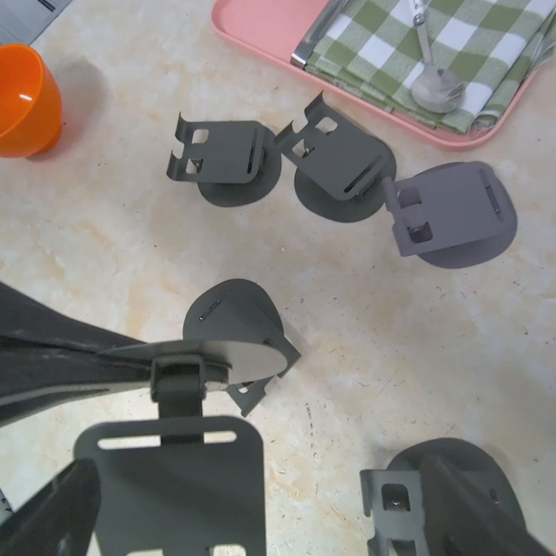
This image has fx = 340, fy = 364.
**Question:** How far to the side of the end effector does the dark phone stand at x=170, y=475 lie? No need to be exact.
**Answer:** 3 centimeters left

